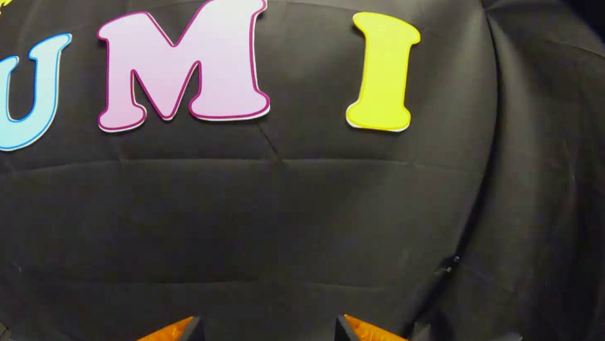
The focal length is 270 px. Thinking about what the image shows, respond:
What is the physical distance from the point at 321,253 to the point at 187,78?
53.9 cm

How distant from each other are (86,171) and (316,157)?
523mm

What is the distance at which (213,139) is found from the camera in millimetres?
515

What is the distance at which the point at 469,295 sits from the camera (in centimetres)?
58.3

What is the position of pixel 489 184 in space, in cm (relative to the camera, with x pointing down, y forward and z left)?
(2.0, 65.4, -56.1)

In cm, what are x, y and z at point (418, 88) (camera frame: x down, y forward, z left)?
(-23.5, 57.8, -28.2)

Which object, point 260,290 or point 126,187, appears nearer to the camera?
point 126,187

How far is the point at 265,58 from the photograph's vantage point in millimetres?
494

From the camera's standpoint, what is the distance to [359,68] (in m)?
0.54

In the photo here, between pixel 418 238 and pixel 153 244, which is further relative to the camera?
pixel 418 238

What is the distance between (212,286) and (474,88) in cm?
94.5

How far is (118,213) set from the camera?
501mm

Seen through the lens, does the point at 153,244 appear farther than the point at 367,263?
No

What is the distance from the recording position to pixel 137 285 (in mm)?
543

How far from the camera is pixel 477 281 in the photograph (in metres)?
0.58

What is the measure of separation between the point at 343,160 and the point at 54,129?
0.68 m

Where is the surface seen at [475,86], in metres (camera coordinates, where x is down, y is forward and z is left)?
(-0.298, 0.609, -0.498)

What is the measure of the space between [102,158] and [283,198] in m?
0.42

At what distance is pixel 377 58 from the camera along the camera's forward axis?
1.768 feet

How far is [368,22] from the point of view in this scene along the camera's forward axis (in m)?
0.51

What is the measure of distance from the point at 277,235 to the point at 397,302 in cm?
50.6
